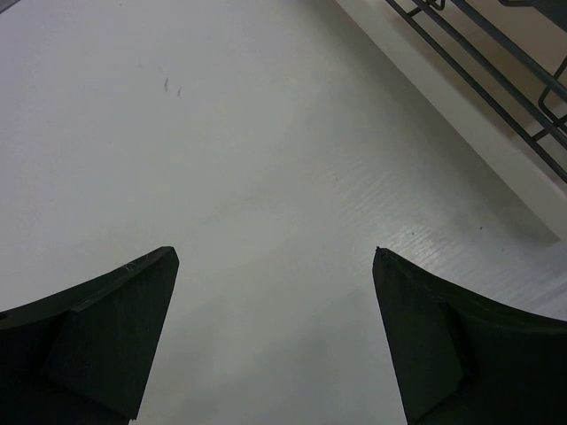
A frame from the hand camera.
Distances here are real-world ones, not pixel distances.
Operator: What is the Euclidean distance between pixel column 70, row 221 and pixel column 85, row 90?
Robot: 129 millimeters.
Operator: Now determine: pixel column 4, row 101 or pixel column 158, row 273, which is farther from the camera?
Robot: Pixel column 4, row 101.
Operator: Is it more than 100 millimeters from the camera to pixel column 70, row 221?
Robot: Yep.
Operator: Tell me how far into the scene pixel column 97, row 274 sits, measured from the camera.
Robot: 274 millimeters.
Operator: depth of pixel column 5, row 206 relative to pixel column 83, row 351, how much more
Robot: 226 millimeters.
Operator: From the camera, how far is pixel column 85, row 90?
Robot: 327 millimeters.
